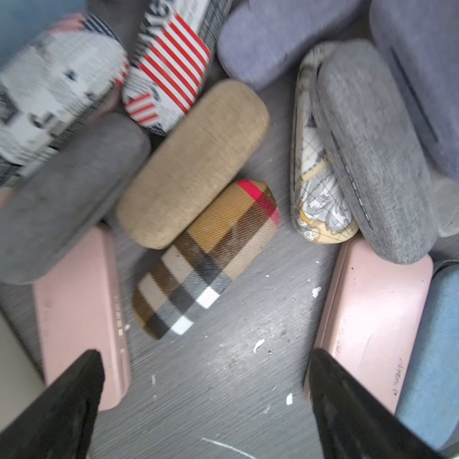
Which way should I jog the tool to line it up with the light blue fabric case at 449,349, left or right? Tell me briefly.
My answer: right.
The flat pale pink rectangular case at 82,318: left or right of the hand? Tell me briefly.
Should be left.
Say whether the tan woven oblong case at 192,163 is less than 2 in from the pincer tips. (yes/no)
No.
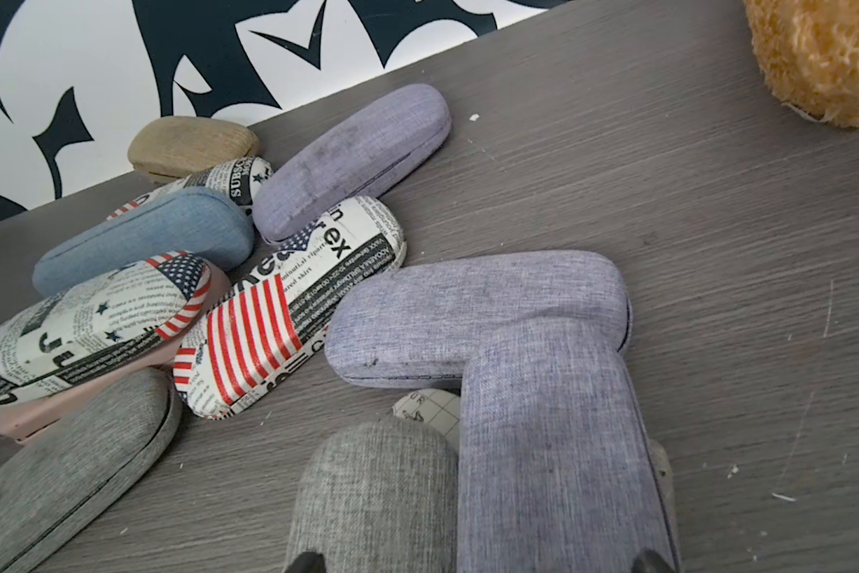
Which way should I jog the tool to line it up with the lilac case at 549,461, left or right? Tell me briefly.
My answer: right.
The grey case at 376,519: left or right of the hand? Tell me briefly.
Should be left.
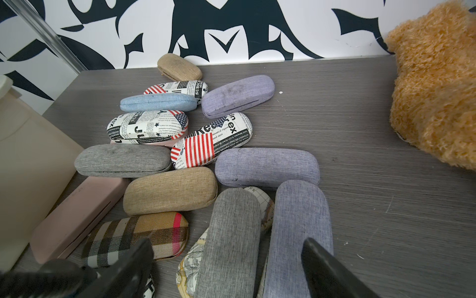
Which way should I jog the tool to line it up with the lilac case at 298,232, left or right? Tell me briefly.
My answer: right.
